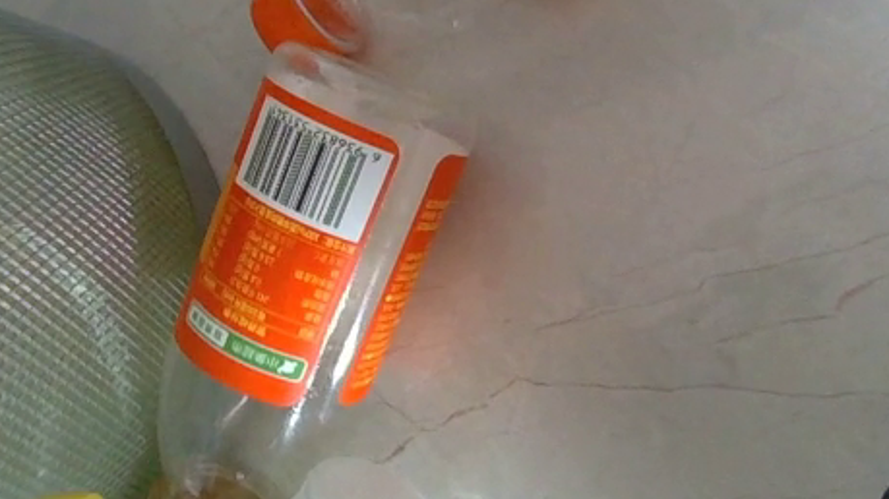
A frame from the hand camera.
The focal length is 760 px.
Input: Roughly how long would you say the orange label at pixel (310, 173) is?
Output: 7.5cm
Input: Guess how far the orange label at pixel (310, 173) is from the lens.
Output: 18.5cm
